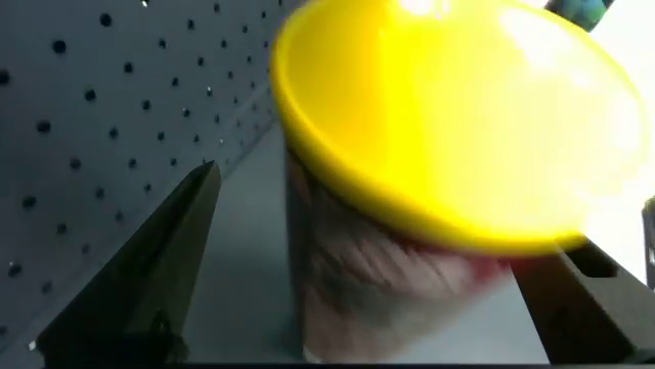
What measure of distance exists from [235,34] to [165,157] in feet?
0.37

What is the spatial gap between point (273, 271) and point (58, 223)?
136mm

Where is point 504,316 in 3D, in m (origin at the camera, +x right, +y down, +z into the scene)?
(0.128, 0.090, 0.243)

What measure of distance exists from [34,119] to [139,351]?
0.15 metres

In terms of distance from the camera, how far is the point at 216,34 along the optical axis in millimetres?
246

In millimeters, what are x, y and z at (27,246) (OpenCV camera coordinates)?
(-150, 27, 169)

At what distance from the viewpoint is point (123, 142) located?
7.93 inches

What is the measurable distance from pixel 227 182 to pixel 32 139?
0.536 feet

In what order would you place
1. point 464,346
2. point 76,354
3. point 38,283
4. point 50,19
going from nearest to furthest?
point 76,354, point 50,19, point 38,283, point 464,346

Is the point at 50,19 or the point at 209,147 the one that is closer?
the point at 50,19

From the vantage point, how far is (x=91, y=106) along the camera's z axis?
0.574 ft

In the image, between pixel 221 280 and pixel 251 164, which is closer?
pixel 221 280

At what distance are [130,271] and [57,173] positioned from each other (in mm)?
134

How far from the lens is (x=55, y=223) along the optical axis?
0.586 ft

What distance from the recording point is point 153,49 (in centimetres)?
20.0

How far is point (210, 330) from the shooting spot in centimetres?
23.2

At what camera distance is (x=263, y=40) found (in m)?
0.31

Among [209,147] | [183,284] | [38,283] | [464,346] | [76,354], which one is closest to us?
[76,354]

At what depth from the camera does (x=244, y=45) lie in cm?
28.3

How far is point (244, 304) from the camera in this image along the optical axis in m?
0.24

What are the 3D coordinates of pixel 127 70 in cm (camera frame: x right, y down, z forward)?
(-11.4, -6.9, 19.1)

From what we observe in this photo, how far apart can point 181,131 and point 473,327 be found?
0.826 feet

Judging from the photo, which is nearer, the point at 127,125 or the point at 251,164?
the point at 127,125
